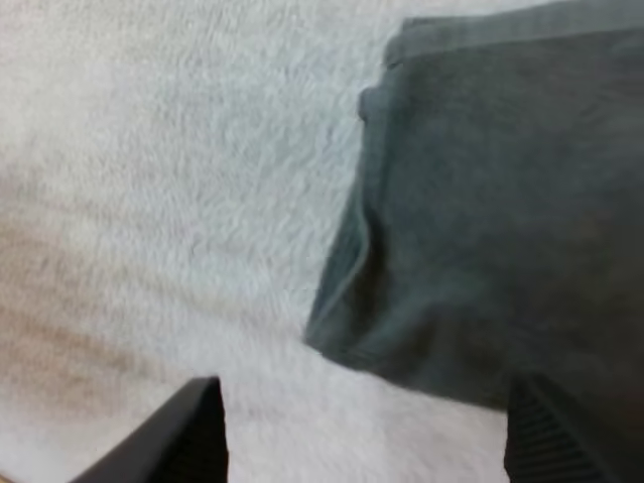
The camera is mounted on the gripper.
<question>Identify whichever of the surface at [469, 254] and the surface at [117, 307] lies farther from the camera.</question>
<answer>the surface at [117, 307]</answer>
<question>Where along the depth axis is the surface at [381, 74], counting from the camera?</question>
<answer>288 mm</answer>
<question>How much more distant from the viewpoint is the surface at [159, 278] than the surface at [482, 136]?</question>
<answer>94 mm</answer>
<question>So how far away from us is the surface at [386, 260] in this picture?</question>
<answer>276 mm</answer>
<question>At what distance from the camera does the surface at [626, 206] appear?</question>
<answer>231 mm</answer>
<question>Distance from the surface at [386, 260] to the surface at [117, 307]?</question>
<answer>180 mm</answer>
